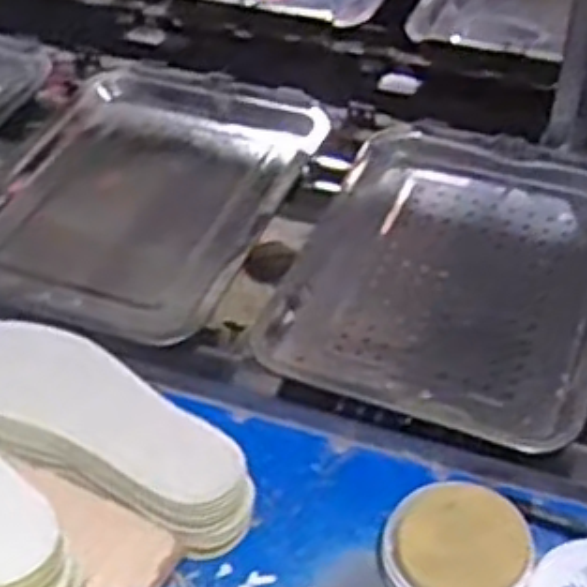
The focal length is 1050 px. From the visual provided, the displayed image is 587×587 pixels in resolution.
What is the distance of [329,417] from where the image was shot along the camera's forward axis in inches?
32.97

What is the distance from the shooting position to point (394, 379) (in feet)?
2.67

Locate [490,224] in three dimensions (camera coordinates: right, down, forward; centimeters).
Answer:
(18.4, -6.5, 97.9)

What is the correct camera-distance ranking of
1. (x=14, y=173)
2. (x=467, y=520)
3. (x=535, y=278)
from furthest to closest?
(x=14, y=173), (x=535, y=278), (x=467, y=520)

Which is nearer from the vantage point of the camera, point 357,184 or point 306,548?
point 306,548

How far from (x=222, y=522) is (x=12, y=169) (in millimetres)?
572

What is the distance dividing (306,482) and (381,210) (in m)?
0.32

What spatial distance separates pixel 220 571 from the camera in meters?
0.74

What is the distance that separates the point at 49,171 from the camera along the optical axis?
111.3 cm

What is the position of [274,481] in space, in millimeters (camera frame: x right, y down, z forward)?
(-15, 143, 796)

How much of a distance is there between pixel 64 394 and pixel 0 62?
1.800ft

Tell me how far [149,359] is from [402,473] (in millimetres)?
234

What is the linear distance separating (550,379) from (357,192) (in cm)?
31.0

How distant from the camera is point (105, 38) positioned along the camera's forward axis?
1358 mm

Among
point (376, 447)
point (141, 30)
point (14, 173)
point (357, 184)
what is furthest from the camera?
point (141, 30)

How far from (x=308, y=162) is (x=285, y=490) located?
0.41m

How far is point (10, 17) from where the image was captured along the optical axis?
140.3 cm

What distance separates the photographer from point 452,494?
72.1 centimetres

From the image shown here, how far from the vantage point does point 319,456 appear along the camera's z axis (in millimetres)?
818

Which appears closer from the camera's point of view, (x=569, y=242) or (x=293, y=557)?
(x=293, y=557)

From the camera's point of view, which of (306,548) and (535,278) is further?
(535,278)

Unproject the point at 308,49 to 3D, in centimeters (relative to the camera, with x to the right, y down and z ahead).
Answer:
(1.8, -28.1, 124.2)

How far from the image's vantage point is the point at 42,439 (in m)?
0.73
